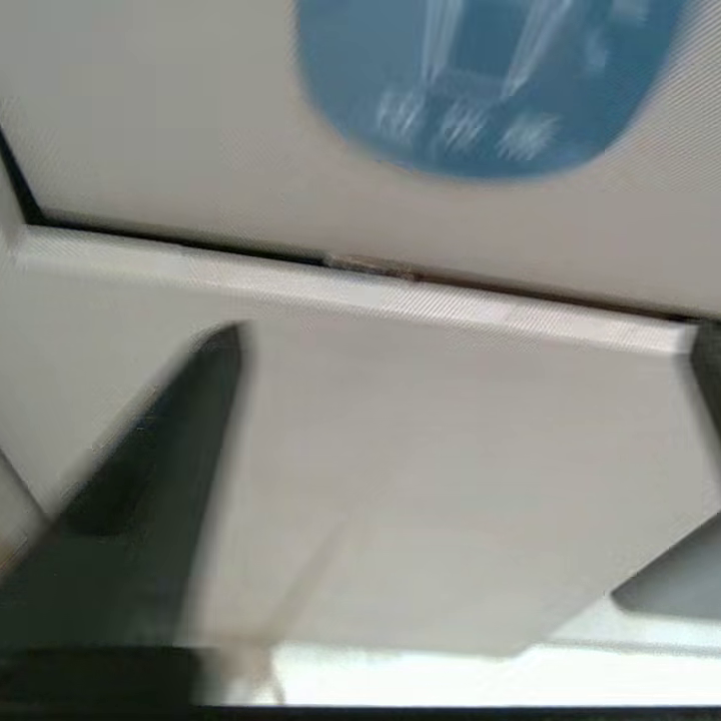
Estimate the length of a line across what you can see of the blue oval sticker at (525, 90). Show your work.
Actual span ≈ 9.9 cm
Edges: (305, 90), (651, 90)
Span in the image = 651 - 305 = 346 px
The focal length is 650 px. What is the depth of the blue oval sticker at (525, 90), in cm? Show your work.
Distance from the camera = focal length * actual span / span in the image = 650 * 9.9 / 346 = 18.6 cm
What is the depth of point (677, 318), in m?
0.272
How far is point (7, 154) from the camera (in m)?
0.211
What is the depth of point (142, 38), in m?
0.174
